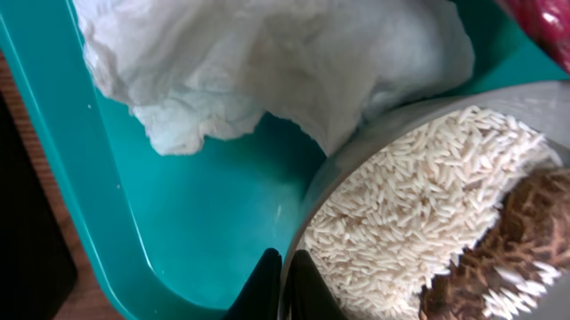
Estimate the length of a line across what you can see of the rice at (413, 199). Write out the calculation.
True size ≈ 4.3 cm
Opposite edges: (367, 161), (471, 247)
Size in the image = √((471 − 367)² + (247 − 161)²) = 135 px
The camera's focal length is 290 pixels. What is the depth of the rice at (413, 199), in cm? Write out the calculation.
Distance = focal length × true size / size in the image = 290 × 4.3 / 135 = 9.2 cm
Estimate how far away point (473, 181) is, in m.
0.086
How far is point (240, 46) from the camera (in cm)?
7.5
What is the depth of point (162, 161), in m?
0.119
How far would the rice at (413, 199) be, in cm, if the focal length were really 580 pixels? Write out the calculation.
Distance = focal length × true size / size in the image = 580 × 4.3 / 135 = 18.5 cm
